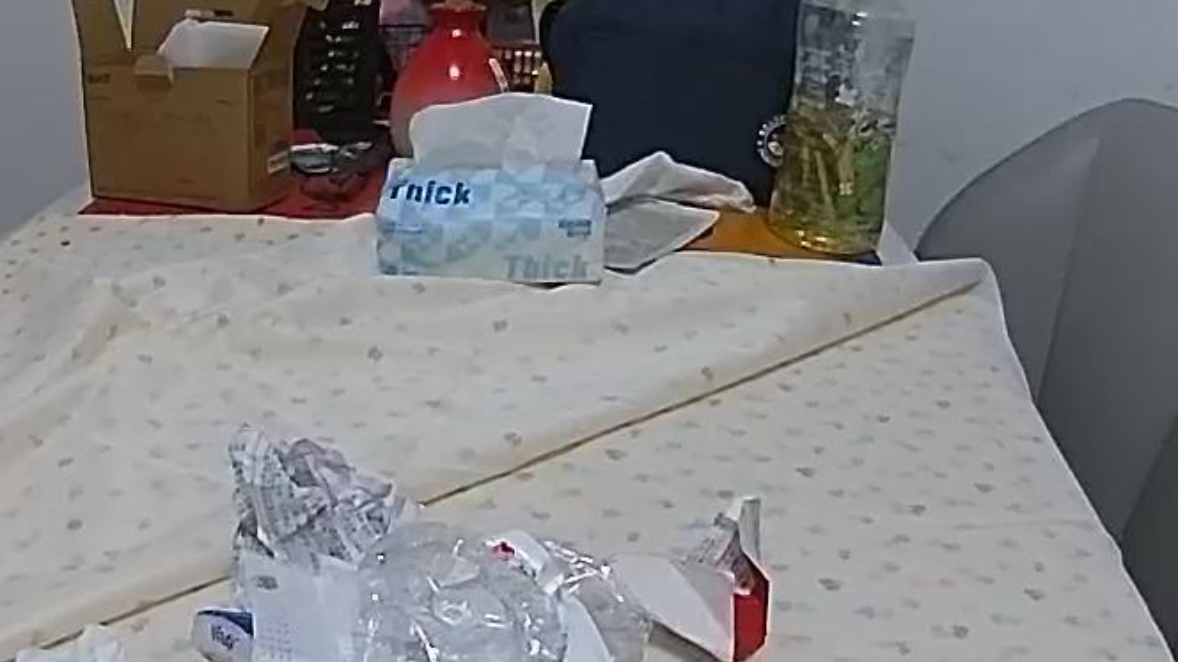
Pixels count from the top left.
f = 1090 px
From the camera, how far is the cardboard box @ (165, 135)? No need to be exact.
roughly 73 cm
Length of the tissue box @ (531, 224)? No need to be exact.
roughly 13 cm
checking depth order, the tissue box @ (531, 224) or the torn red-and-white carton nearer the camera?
the torn red-and-white carton
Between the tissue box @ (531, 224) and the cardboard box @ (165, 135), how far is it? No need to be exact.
roughly 32 cm
